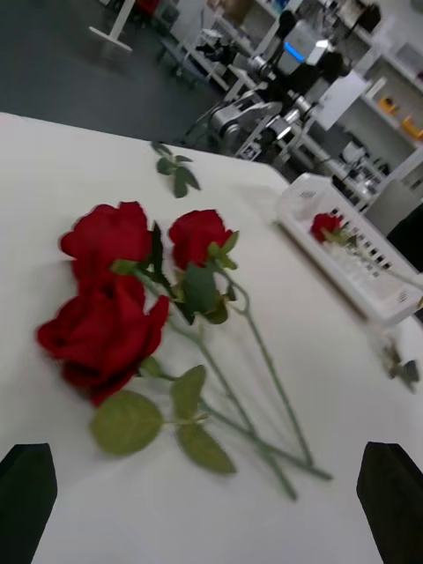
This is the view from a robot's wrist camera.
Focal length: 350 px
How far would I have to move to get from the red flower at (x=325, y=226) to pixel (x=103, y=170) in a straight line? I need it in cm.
Best guess: 56.0 centimetres.

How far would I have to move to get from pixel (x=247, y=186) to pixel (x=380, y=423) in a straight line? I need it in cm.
Best guess: 58.1 centimetres.

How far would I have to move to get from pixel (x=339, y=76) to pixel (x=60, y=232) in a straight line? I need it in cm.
Best guess: 214.7 centimetres.

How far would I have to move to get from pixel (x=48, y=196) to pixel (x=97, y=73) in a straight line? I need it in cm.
Best guess: 323.5 centimetres.

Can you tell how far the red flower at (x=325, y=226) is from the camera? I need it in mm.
Its depth is about 836 millimetres.

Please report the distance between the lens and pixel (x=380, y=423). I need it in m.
It's 0.496 metres away.

